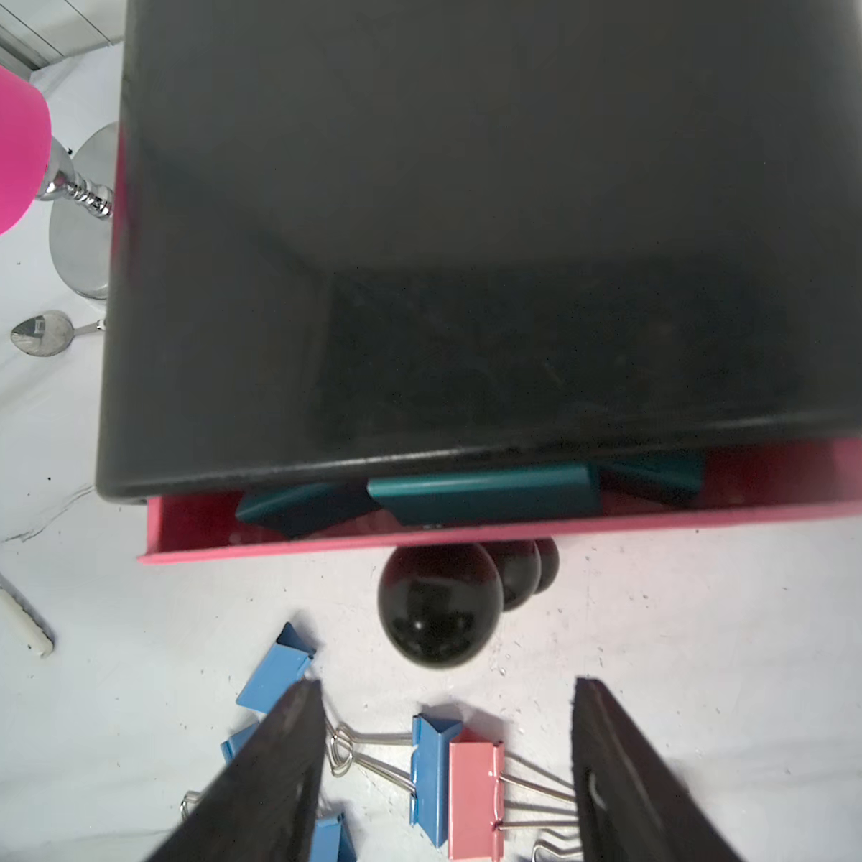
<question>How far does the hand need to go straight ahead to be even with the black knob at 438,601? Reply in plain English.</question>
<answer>The approach-axis offset between the TCP and the black knob at 438,601 is 0.8 in.</answer>
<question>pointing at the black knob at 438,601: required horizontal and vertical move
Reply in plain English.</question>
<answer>Before approaching the black knob at 438,601, the arm must first move 0.1 in to the left and 0.2 in up.</answer>
